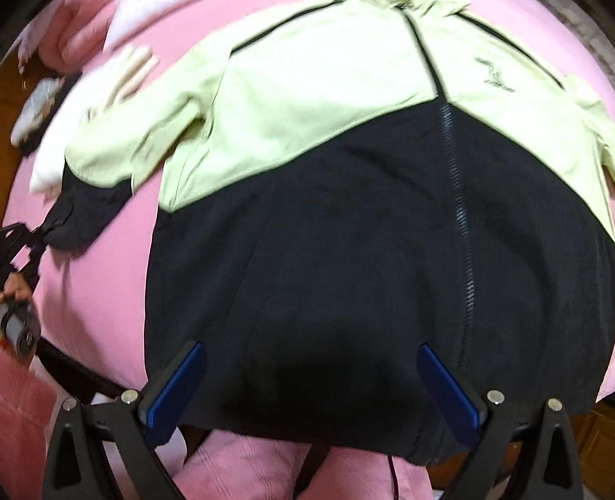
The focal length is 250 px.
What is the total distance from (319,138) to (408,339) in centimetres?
20.9

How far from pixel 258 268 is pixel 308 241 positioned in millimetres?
51

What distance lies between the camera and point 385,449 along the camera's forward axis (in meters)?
0.179

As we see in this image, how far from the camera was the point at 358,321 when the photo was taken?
0.669ft

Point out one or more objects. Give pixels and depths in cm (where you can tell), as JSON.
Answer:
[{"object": "white folded garment", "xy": [62, 127]}, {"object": "pink bedspread", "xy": [102, 283], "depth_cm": 26.7}]

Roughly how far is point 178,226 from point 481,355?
1.090 ft

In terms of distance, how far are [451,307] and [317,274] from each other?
0.122 m

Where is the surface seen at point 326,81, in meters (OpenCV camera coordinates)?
(0.020, -0.187, 0.233)

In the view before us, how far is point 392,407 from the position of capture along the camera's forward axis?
186 mm

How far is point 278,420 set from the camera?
7.91 inches

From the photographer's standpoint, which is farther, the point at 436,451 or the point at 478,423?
the point at 436,451

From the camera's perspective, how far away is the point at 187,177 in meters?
0.259

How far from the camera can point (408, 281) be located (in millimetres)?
200

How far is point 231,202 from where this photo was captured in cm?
24.1

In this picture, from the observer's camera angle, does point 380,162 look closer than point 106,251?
Yes

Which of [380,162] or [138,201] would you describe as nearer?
[380,162]

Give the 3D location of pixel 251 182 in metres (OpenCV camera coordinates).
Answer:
(-0.056, -0.068, 0.241)

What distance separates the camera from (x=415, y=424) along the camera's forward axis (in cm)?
17.8
